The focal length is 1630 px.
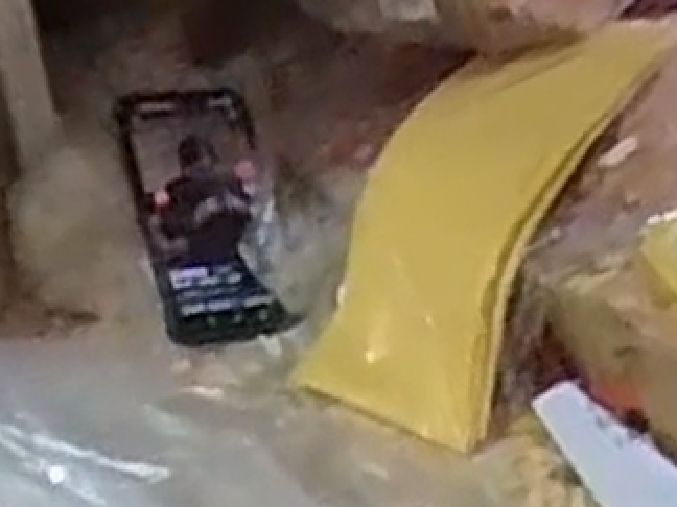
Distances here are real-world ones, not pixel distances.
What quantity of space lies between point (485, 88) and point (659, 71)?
10.4 cm

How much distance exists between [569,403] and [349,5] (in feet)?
0.926

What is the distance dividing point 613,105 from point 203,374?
26.6cm

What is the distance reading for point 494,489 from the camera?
0.774 m

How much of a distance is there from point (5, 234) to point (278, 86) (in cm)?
18.1

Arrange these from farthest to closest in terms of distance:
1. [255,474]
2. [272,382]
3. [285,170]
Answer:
[285,170] > [272,382] > [255,474]

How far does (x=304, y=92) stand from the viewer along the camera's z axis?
3.210ft

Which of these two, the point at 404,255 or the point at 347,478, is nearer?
the point at 347,478

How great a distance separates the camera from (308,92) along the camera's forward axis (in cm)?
97.9

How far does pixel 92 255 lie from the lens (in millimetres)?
911

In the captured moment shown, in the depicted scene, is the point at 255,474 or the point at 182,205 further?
the point at 182,205

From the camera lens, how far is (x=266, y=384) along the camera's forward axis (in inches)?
33.88

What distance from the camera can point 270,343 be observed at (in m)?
0.905

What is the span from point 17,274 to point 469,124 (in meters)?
0.267

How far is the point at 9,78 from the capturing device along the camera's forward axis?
91.4 cm

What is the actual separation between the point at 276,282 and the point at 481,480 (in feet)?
0.644

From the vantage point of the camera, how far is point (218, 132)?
3.184 feet

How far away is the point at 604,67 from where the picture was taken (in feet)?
2.952

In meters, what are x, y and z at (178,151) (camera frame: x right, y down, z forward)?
(-0.091, -0.058, 0.955)

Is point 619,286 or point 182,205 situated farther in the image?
point 182,205

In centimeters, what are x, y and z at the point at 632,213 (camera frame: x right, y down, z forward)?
(14.8, -2.0, 81.9)

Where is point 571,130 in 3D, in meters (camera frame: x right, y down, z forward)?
(0.126, -0.067, 0.883)

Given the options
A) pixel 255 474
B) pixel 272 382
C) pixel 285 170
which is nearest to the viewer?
pixel 255 474
